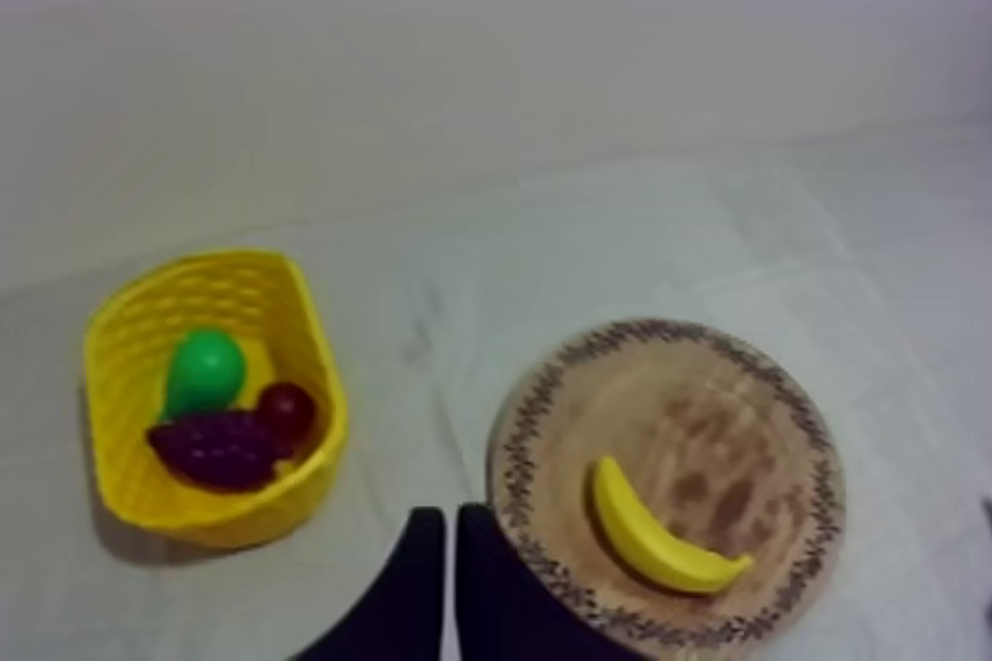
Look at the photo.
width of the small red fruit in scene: 44 mm.
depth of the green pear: 552 mm.
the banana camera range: 486 mm.
